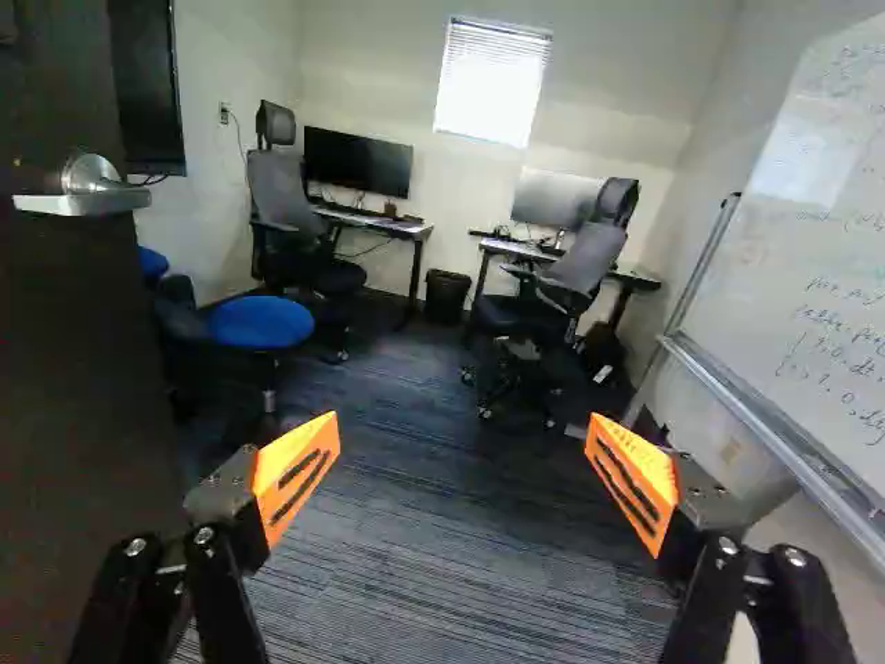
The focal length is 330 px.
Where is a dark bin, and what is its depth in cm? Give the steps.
Location: (447, 287)
Edge pixels: (440, 322), (450, 273)
Size in the image = sqrt((450 - 440)^2 + (322 - 273)^2) = 50 px
Physical size ≈ 41.5 cm
Depth = focal length * physical size / size in the image = 330 * 41.5 / 50 = 273.9 cm
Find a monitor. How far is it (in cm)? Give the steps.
Location: (346, 159)
Edge pixels: (304, 152), (410, 173)
Size in the image = sqrt((410 - 304)^2 + (173 - 152)^2) = 108 px
Physical size ≈ 80.2 cm
Depth = focal length * physical size / size in the image = 330 * 80.2 / 108 = 245.1 cm
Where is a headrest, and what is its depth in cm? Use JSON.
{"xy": [274, 121], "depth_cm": 163.9}
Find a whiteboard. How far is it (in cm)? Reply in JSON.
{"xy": [788, 305], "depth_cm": 86.4}
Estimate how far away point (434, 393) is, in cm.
188.1
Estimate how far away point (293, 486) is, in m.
0.141
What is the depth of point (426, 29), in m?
2.241
